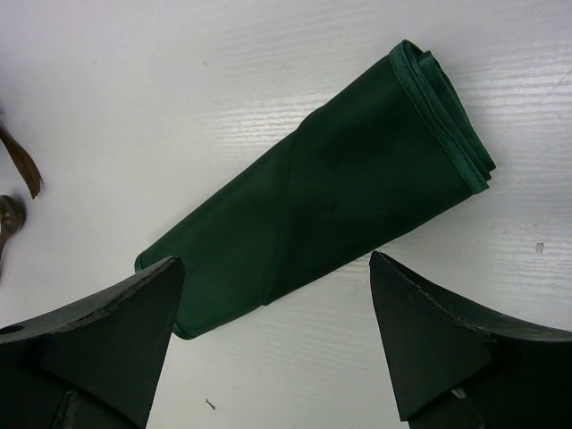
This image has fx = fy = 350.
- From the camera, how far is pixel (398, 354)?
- Roughly 11.3 cm.
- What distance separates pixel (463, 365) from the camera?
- Roughly 7.1 cm.
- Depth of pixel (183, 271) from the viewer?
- Roughly 15.2 cm.
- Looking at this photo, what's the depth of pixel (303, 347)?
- Roughly 26.4 cm.
